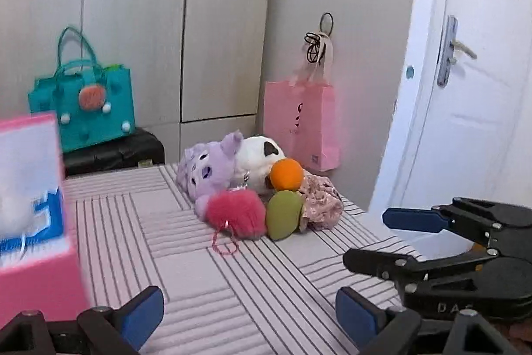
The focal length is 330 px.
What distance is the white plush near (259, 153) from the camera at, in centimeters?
Close to 39.3 centimeters.

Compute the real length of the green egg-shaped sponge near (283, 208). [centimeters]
About 5.5 centimeters.

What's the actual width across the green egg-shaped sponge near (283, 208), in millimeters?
Just about 35 millimeters.

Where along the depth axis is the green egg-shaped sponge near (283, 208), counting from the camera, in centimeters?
Somewhere near 34.6 centimeters.

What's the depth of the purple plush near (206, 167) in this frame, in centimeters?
37.7 centimeters, roughly.

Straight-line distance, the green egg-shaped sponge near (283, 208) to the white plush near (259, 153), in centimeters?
I get 8.6 centimeters.

